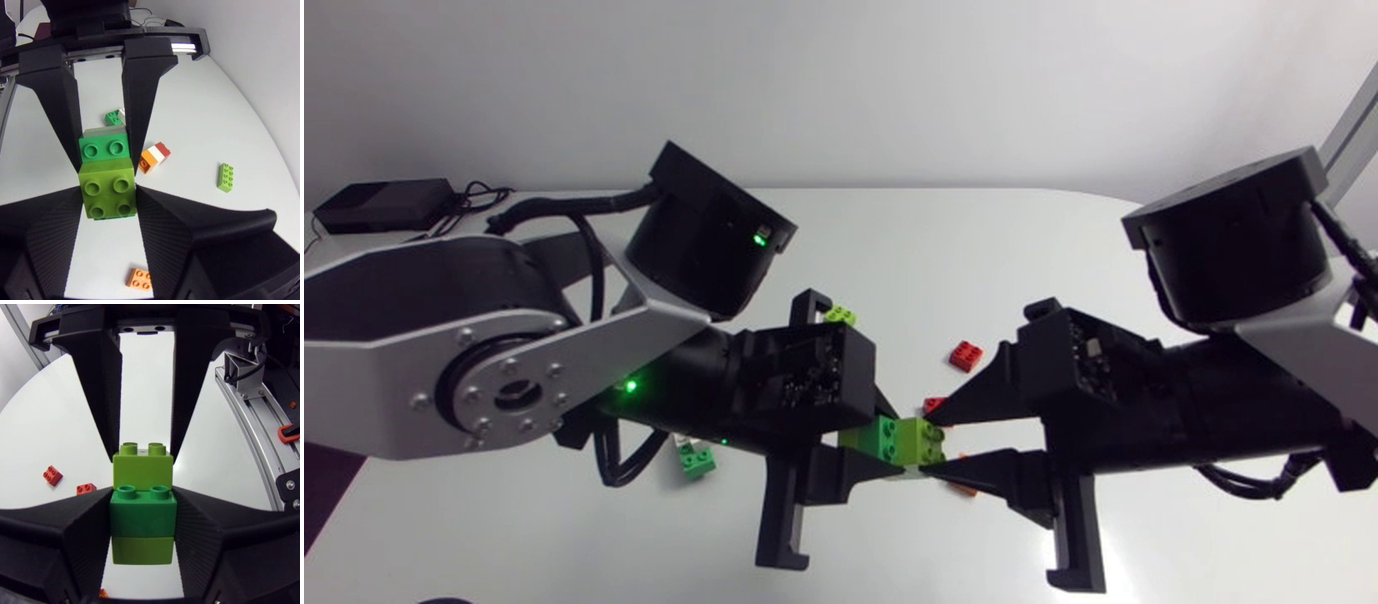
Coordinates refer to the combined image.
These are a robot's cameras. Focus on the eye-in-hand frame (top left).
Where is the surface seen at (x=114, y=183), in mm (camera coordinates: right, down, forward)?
(-19, 18, 99)

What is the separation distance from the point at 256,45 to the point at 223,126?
1.581 ft

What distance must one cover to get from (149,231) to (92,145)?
0.200ft

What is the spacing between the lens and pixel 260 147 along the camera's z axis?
57.6cm

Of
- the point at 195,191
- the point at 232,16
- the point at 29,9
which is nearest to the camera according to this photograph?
the point at 195,191

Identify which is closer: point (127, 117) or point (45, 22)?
point (127, 117)

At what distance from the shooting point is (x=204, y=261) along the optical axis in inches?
1.47

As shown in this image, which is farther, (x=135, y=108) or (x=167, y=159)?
(x=167, y=159)

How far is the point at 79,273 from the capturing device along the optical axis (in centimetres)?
21.6

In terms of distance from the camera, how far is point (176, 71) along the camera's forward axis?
2.172ft

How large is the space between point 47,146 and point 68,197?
0.280 meters

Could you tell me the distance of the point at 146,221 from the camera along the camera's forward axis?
8.4cm

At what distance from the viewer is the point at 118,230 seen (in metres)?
0.277

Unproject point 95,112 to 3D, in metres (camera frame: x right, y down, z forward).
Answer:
(-0.119, -0.084, 0.400)

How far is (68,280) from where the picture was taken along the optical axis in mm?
203

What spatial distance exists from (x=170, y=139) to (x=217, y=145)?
14.8 cm

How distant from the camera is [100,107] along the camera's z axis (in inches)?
16.24
